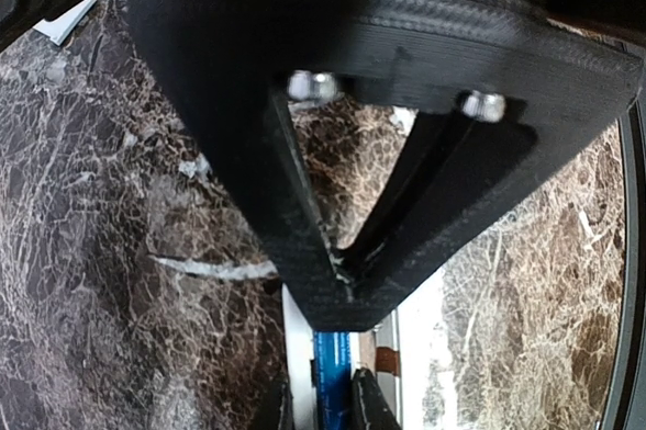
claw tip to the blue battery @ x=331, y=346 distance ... 0.6 in.
